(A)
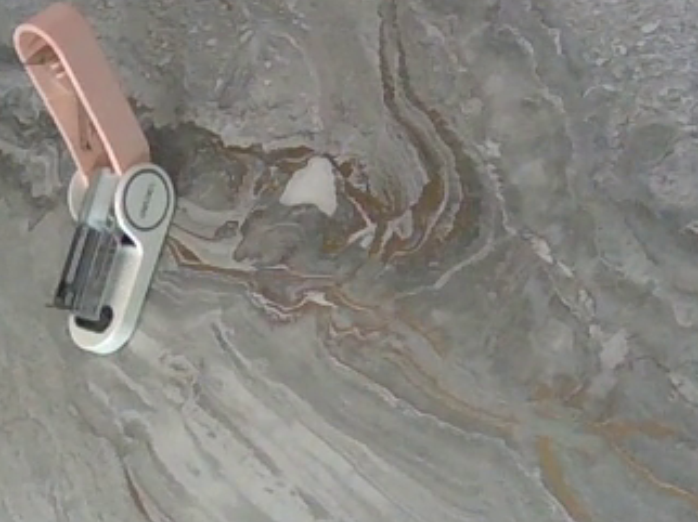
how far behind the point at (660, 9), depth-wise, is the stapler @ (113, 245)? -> around 5.7 cm
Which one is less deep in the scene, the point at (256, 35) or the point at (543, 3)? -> the point at (543, 3)
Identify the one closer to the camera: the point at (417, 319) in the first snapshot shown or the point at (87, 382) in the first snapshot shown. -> the point at (417, 319) in the first snapshot shown
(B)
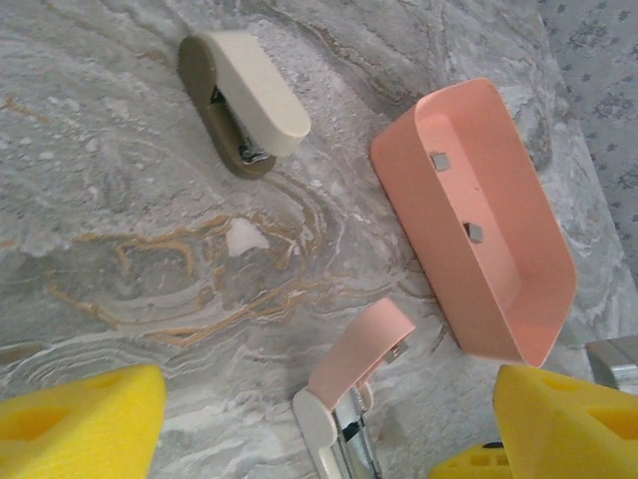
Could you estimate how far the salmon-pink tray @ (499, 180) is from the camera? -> around 32.0 cm
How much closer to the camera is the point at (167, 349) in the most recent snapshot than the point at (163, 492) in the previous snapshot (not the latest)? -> 10.5 cm
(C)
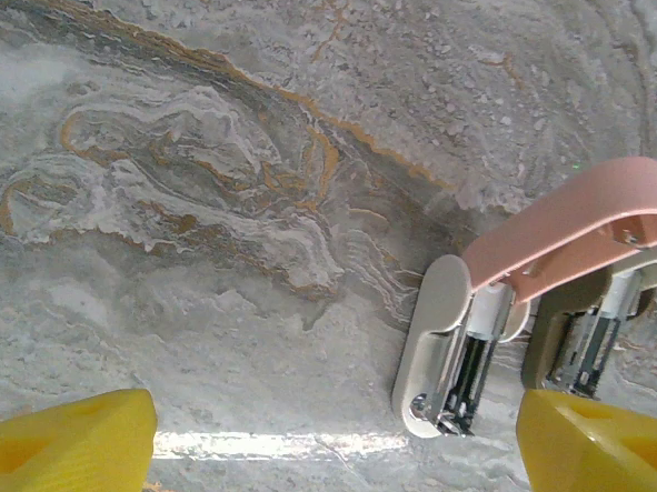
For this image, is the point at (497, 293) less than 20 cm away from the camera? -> yes
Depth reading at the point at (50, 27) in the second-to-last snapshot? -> around 15.1 cm
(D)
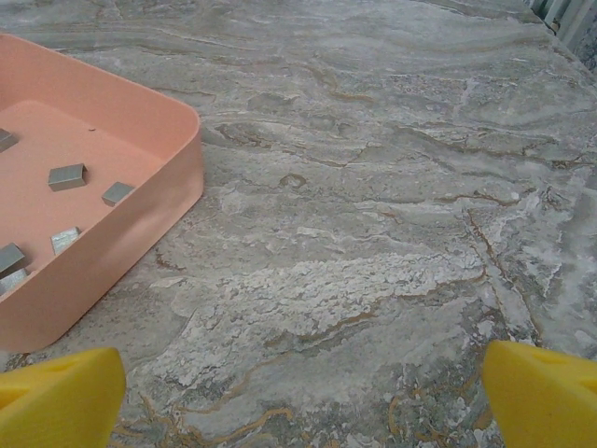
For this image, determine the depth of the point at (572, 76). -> around 27.7 cm
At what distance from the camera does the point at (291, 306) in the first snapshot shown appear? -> around 25.5 cm
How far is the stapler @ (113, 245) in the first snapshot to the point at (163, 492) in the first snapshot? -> around 8.5 cm
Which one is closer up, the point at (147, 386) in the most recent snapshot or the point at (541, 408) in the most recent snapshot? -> the point at (541, 408) in the most recent snapshot
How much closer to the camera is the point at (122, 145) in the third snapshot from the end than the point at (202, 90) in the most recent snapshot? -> 10.4 cm
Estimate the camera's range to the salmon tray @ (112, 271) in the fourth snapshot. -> around 15.7 cm
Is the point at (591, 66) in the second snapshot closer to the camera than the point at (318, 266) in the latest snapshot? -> no
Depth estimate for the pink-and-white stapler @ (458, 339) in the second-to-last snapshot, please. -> around 14.2 cm
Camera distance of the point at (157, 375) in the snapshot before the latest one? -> around 13.2 cm
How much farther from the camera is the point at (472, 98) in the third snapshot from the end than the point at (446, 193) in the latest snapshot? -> 9.6 cm
